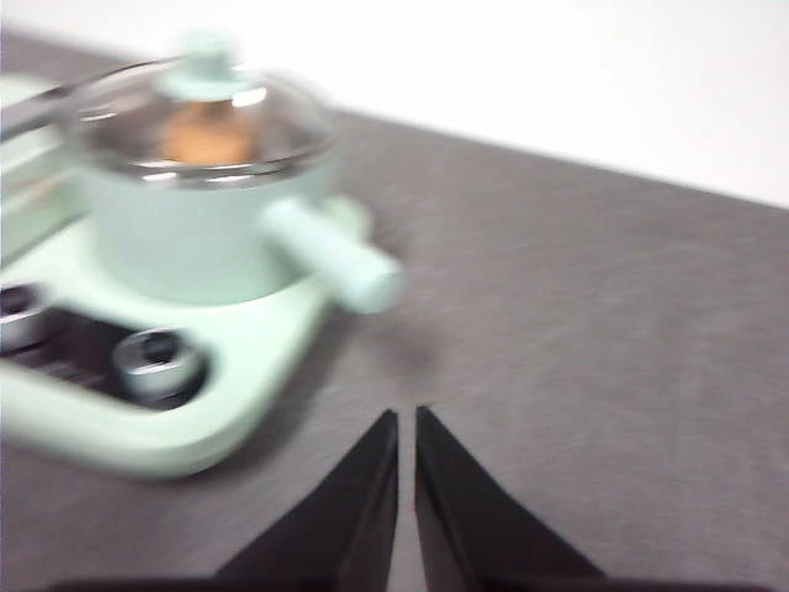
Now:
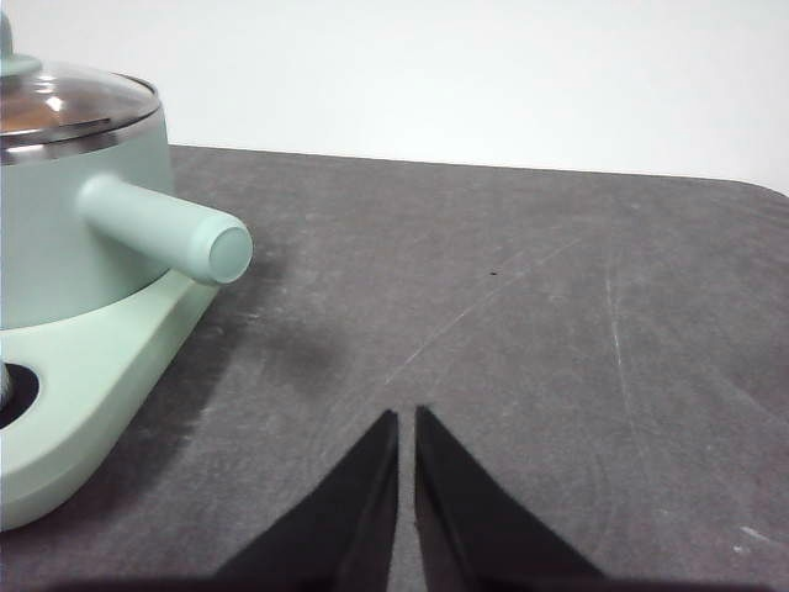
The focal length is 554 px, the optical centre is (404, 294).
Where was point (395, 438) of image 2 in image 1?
on the gripper
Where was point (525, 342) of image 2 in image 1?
[602, 374]
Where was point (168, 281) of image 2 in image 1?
[313, 282]
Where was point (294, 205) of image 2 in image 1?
[413, 188]
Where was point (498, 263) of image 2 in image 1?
[593, 285]
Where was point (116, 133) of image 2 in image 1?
[304, 165]
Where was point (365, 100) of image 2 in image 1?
[496, 86]
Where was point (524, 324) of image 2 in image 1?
[604, 356]
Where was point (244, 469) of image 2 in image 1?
hidden
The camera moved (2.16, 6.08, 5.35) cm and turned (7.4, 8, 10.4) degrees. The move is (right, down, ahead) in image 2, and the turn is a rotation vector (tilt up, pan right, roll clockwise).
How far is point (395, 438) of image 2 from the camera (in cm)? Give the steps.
Same point in image 1: it moves with the camera, so can't triangulate
Depth by eye ≈ 10.6 cm
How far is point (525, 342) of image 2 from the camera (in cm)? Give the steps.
Same point in image 1: (602, 374)
Lens distortion: small
Corrected for the turn = (602, 374) rotated by (-7.4, -8, -10.4) degrees = (539, 414)
Disparity in y = 414 − 342 = 72 px
Pixels from centre = 414 − 294 = 120 px
Depth = (focal length × move down − pixels from centre × move ahead) / disparity = (554 × 6.08 − 120 × 5.35) / 72 = (3368.32 − 642) / 72 = 2726.32 / 72 = 37.9 cm
